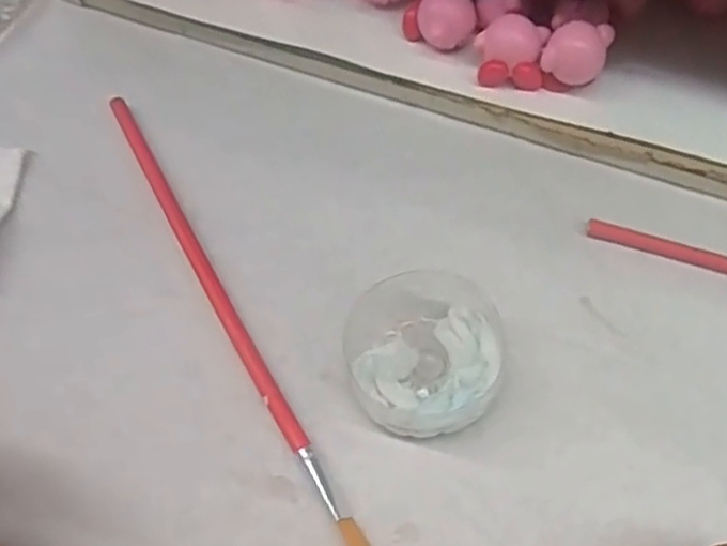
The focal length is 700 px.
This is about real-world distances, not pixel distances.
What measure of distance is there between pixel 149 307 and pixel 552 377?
180mm

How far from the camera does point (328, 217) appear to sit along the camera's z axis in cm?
35.5

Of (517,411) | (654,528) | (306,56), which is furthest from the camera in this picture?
(306,56)

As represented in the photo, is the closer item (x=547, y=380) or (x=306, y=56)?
(x=547, y=380)

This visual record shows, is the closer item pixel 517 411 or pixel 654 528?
pixel 654 528

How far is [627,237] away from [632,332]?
50mm

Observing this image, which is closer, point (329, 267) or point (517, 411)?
point (517, 411)

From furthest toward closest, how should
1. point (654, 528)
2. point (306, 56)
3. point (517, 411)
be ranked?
point (306, 56)
point (517, 411)
point (654, 528)

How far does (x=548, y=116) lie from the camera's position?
0.346 m

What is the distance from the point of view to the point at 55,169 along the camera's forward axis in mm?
390

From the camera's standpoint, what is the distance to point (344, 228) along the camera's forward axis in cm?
35.1

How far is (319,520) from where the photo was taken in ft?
0.911

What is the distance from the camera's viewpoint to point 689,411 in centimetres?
27.5

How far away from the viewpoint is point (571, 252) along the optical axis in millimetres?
324

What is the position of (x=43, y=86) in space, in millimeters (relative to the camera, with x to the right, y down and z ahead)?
(-161, -96, 413)

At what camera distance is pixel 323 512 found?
279 mm

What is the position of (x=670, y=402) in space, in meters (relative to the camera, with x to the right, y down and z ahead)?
(0.131, 0.055, 0.279)

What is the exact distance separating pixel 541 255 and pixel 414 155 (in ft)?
0.284

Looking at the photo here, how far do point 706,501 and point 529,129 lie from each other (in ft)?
0.654

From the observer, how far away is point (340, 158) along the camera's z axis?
374 mm

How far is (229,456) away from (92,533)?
5.4 centimetres

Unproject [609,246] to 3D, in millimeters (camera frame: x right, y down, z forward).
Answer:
(118, -13, 322)

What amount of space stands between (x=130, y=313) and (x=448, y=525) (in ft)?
0.555
